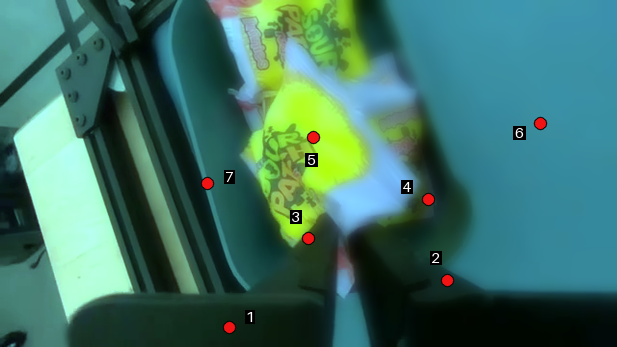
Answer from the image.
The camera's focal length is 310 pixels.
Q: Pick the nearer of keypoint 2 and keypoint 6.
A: keypoint 2
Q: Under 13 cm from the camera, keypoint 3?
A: yes
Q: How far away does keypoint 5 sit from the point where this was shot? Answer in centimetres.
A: 11.4 cm
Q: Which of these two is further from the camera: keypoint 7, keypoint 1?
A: keypoint 7
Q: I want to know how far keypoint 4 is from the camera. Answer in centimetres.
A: 15.5 cm
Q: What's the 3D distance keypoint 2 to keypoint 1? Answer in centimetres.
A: 4.5 cm
